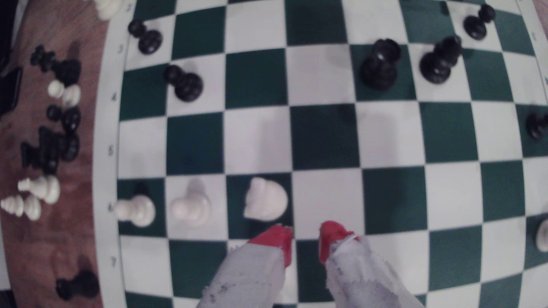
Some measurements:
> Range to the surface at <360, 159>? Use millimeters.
187 mm
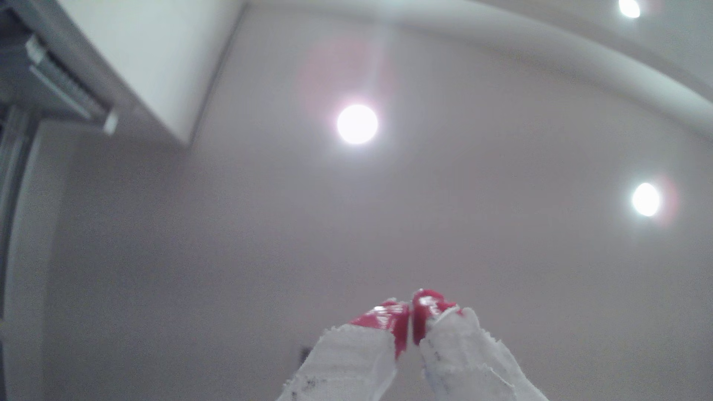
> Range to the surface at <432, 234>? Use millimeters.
1553 mm
